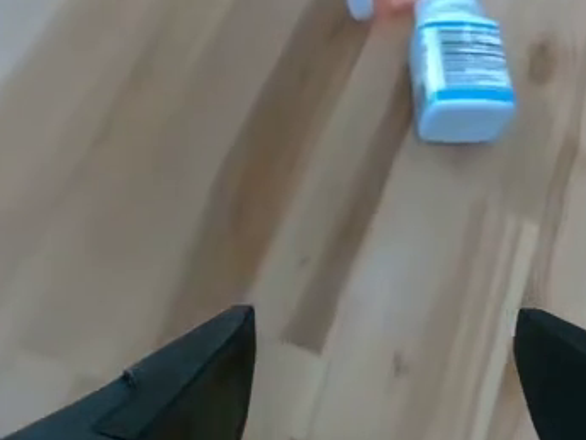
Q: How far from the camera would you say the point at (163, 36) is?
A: It's about 34 cm away.
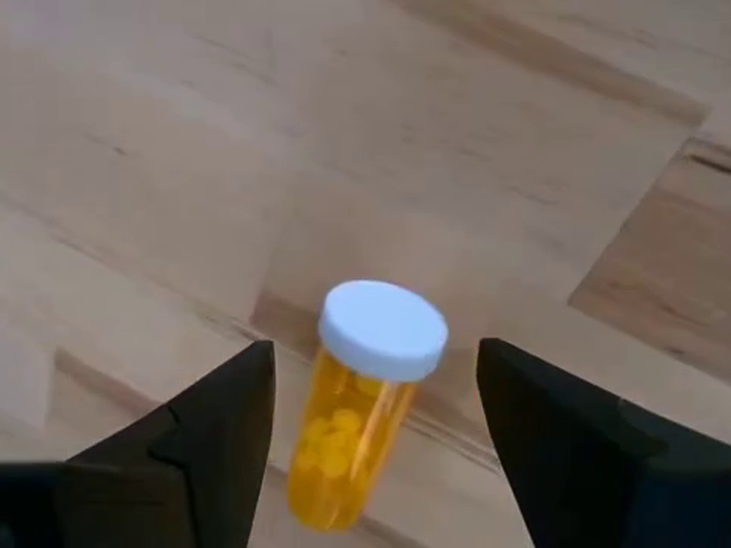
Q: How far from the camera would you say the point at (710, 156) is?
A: It's about 9 cm away.
